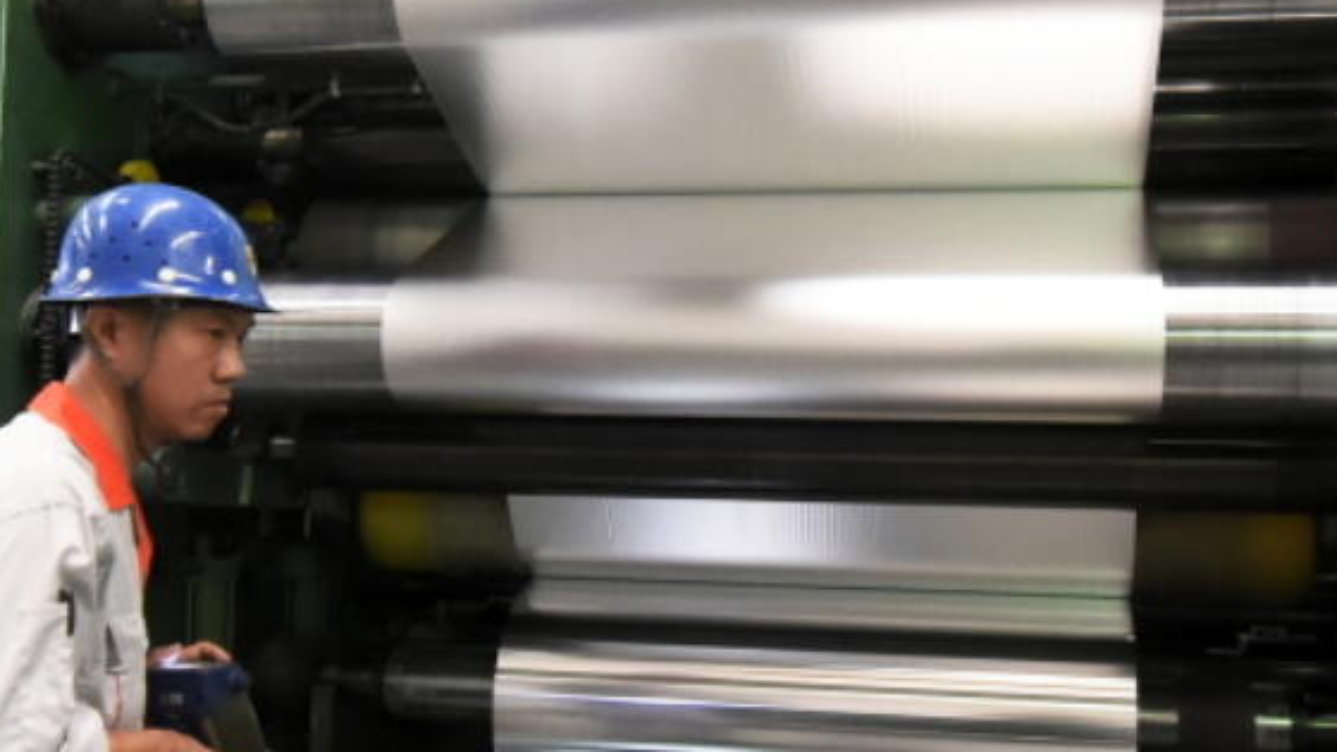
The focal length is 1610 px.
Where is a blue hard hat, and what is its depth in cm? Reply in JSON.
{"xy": [156, 251], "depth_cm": 195.3}
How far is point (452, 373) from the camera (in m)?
2.288
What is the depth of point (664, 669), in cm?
236.2
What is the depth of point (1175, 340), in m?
2.125
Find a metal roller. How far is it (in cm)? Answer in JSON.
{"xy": [829, 316], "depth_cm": 220.1}
